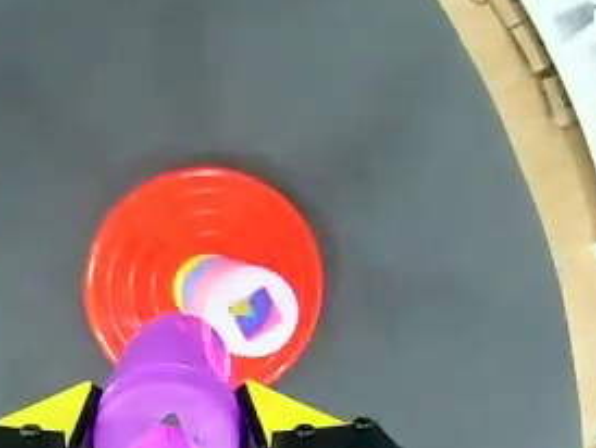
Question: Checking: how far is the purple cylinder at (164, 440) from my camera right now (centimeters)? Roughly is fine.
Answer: That's 8 centimeters.

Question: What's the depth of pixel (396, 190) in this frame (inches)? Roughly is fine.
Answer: The depth is 15 inches.

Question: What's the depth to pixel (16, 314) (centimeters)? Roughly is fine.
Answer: It's about 28 centimeters away.

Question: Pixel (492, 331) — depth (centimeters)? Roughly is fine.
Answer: 40 centimeters.

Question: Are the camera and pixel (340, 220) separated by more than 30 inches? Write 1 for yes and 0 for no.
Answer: 0

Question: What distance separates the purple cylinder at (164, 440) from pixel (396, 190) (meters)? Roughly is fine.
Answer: That's roughly 0.33 meters.

